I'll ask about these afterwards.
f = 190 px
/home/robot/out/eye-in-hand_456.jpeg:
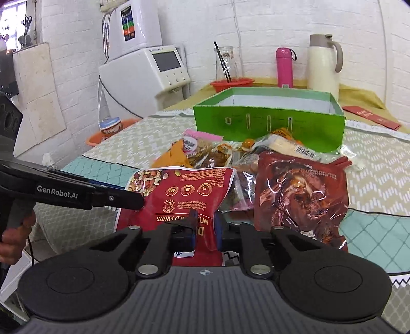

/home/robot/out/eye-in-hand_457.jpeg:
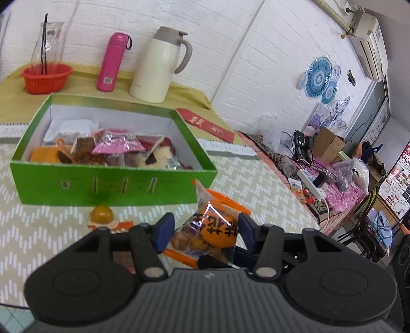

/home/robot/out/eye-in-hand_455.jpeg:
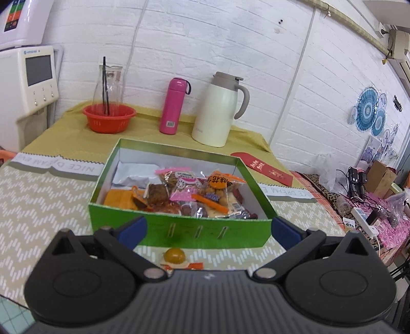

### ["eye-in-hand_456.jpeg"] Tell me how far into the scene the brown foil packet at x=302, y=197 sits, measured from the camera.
16.4 cm

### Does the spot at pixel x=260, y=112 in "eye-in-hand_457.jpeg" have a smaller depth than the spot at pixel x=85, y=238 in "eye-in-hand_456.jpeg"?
nope

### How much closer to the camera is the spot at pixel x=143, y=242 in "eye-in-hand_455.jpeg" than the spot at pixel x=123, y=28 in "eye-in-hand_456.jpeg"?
43.4 cm

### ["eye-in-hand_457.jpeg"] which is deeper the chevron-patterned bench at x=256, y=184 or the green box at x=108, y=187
the chevron-patterned bench

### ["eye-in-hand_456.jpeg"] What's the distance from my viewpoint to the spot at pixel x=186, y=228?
10.0 cm

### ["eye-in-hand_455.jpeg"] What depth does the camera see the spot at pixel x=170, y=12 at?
49.1 cm

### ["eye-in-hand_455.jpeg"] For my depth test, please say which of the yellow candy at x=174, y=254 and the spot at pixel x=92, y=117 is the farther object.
the spot at pixel x=92, y=117

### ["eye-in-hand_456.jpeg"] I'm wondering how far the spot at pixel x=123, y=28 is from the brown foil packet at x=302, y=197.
99.1 cm

